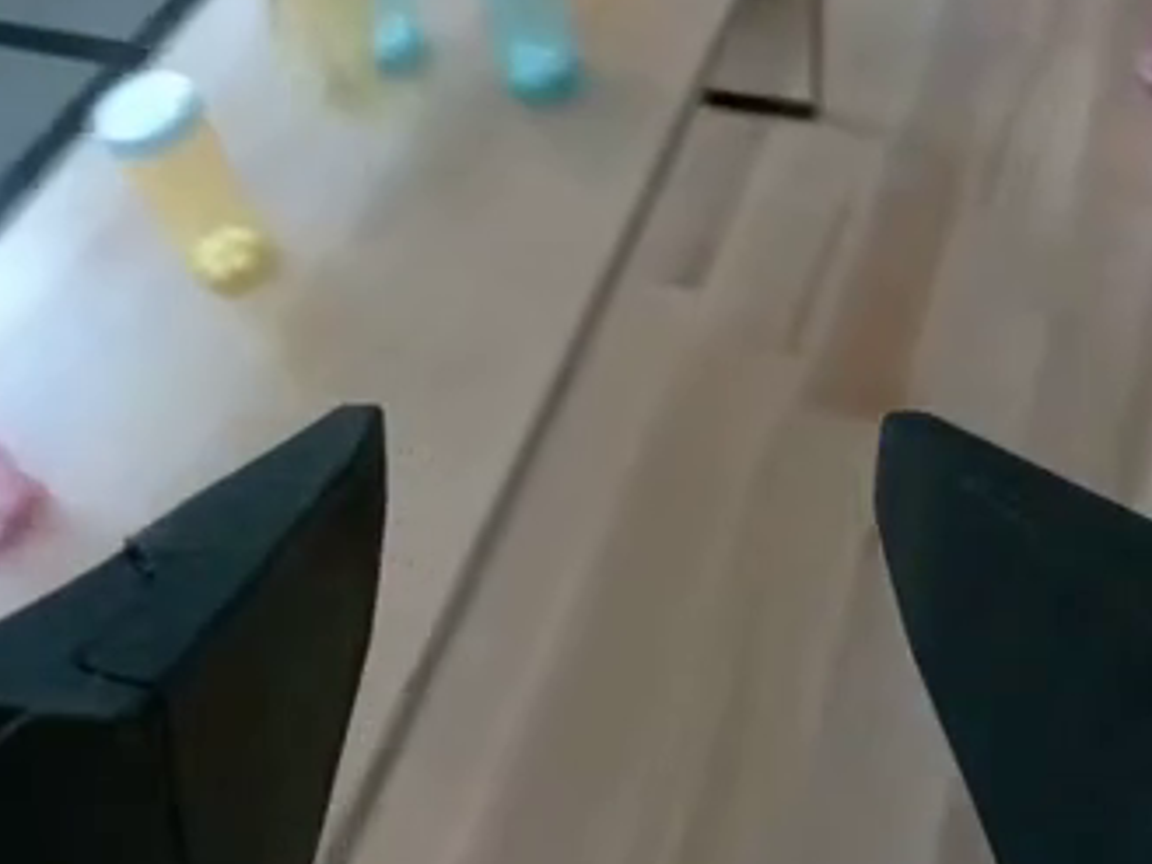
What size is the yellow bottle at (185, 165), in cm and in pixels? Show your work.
True size ≈ 7.0 cm
Endpoints: (125, 82), (266, 278)
Apparent size = √((266 - 125)² + (278 - 82)²) = 241 px
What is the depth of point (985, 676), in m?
0.09
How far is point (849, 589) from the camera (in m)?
0.39
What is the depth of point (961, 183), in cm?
50.0
